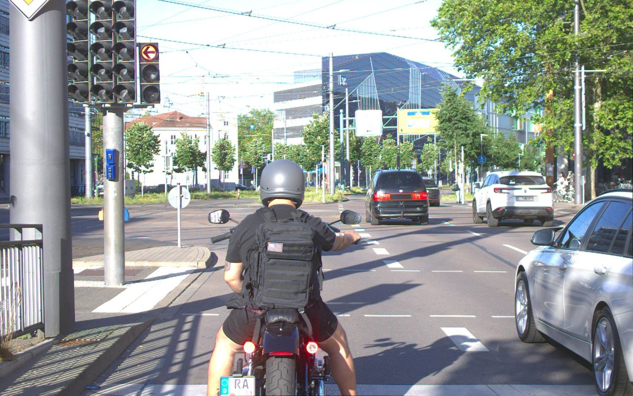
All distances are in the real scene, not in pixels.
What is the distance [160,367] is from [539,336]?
11.1 feet

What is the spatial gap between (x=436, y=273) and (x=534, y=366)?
8735 mm

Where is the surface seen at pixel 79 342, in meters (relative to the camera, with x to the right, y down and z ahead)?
(-1.97, 1.23, 9.50)

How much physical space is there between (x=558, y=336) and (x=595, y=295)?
157cm

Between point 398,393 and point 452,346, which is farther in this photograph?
point 452,346

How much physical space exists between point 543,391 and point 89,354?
350cm

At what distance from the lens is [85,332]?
1012 centimetres

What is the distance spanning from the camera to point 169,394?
7886 millimetres

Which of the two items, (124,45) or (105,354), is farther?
(124,45)

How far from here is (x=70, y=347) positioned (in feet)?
30.1

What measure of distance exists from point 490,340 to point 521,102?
61228 mm

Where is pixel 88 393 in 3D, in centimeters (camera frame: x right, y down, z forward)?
(-156, 137, 783)

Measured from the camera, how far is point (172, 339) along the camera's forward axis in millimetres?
10473

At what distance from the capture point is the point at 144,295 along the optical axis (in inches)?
554

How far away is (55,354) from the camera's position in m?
8.83

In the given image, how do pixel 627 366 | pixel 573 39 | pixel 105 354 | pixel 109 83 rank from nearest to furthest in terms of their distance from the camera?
pixel 627 366, pixel 105 354, pixel 109 83, pixel 573 39

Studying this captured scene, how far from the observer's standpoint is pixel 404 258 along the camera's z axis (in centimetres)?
2056

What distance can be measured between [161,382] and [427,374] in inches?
81.6

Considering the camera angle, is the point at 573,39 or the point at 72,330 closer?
the point at 72,330

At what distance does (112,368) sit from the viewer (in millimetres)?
8818

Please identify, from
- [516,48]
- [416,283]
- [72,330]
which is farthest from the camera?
[516,48]

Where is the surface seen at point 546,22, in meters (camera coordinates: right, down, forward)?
(12.98, -9.53, 63.26)

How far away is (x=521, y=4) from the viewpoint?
62037 millimetres
